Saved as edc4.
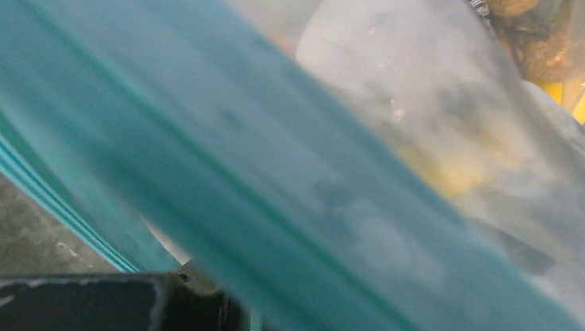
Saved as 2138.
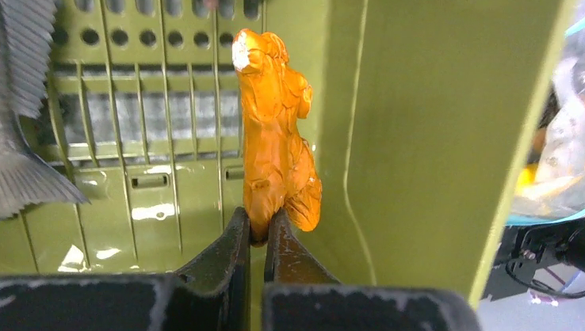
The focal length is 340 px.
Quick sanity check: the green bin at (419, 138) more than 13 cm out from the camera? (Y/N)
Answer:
Y
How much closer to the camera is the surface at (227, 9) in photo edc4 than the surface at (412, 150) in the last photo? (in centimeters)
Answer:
2.6 cm
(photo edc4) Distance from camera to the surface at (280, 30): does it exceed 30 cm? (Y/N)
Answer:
N
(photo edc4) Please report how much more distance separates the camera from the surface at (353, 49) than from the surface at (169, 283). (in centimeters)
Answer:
13.0 cm
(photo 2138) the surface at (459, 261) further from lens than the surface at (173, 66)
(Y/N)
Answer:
N
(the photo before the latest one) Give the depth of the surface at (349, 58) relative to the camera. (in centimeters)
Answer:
16.5 cm
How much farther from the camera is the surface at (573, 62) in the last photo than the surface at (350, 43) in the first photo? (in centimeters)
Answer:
13.4 cm
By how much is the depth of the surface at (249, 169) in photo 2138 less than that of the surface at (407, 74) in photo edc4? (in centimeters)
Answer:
3.7 cm
